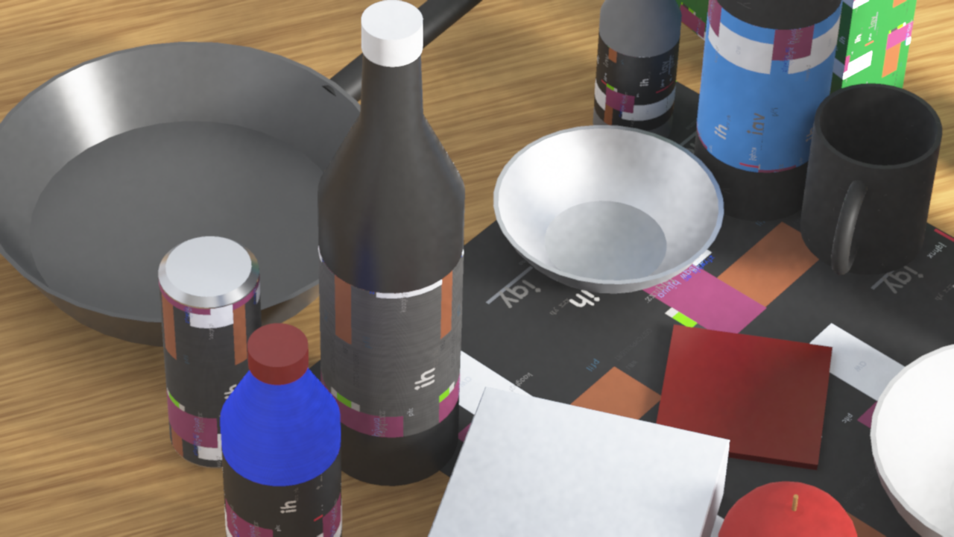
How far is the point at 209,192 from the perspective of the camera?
5.977 ft

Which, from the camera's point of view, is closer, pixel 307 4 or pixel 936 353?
pixel 936 353

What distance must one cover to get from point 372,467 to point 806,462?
0.240 metres

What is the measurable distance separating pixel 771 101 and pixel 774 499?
280 millimetres

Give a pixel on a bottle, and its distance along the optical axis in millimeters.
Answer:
(392, 268), 1546 millimeters

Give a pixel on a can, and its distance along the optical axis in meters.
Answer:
[206, 338], 1.593 meters

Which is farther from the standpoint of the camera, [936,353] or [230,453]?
[936,353]

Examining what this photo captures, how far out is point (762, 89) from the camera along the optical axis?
5.730ft

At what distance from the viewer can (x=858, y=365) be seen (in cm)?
173.7

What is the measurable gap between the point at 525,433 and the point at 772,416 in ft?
0.510

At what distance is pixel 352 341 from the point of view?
1592 millimetres

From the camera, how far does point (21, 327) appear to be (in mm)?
1745

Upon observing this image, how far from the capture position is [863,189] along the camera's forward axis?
173.4 centimetres

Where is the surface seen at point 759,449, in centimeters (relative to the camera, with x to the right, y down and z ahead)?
(15.7, 10.0, 168.4)

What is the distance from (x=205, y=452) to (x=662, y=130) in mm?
379

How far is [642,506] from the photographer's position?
1598mm

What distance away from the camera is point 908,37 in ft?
6.089

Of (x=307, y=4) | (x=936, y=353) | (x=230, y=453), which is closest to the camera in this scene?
(x=230, y=453)

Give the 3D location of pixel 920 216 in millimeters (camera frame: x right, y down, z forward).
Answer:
(259, -30, 1774)
